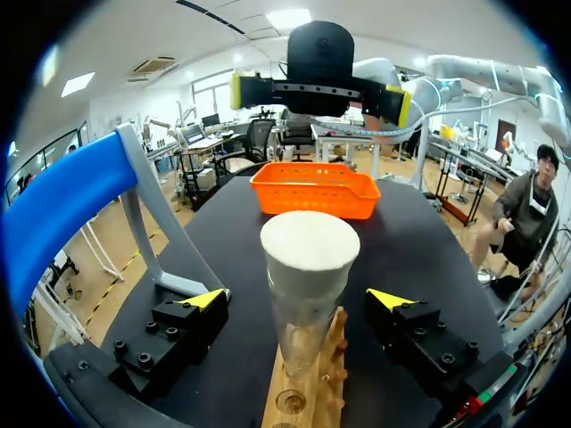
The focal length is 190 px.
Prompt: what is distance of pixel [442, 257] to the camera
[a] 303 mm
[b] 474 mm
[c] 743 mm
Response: [a]

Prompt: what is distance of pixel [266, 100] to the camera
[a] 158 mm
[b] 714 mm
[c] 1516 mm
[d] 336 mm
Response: [a]

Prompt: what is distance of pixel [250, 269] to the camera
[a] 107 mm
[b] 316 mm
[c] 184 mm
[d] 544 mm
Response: [b]

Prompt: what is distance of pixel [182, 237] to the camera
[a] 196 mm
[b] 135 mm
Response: [a]

